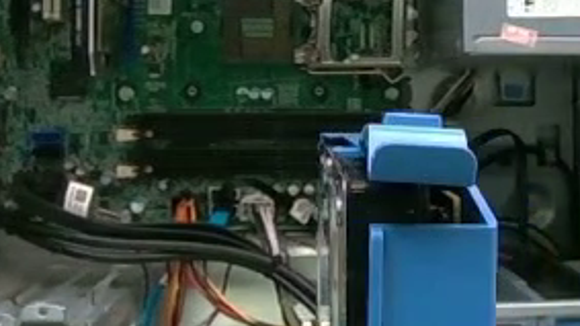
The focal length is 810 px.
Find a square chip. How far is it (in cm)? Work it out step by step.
Position in the image: (255, 15)
Edge pixels: (222, 25), (290, 25)
Apparent size = 290 − 222 = 68 px
Physical size ≈ 4.0 cm
Depth = focal length × physical size ÷ apparent size = 810 × 4.0 ÷ 68 = 47.6 cm
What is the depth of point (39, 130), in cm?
46.4
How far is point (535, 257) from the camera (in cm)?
46.1
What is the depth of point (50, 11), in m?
0.458
